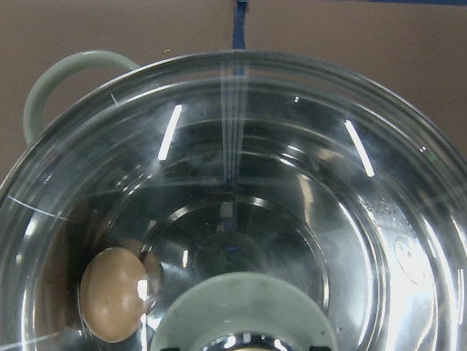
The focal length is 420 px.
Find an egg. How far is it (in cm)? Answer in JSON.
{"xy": [114, 284], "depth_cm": 25.3}
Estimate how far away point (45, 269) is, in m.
0.21
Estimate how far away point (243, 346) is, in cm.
13.6
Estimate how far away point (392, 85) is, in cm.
31.7
